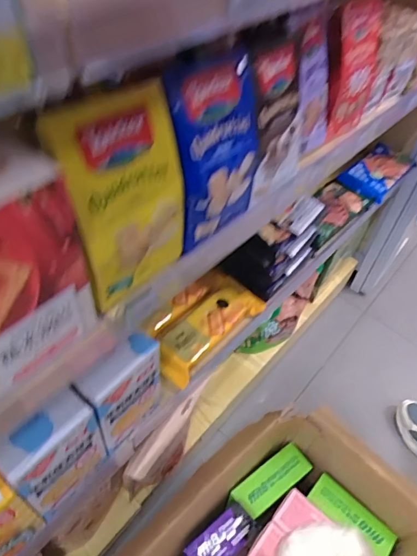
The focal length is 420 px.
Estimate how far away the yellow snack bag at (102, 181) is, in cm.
31.9
